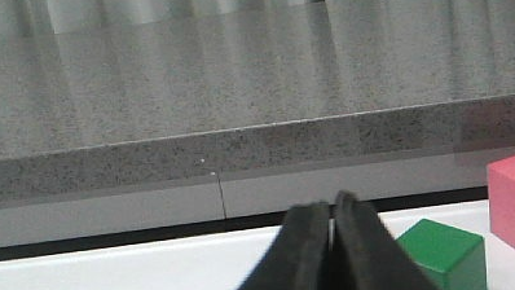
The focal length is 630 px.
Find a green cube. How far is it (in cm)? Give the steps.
Position in the image: (448, 253)
Edges: (420, 222), (487, 289)
Apparent span = √((487 - 420)² + (289 - 222)²) = 95 px
True span ≈ 6.2 cm
Distance from the camera = focal length · true span / apparent span = 630 · 6.2 / 95 = 41.1 cm
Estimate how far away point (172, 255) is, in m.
0.54
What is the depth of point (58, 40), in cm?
107.0
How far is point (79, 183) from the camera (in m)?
0.55
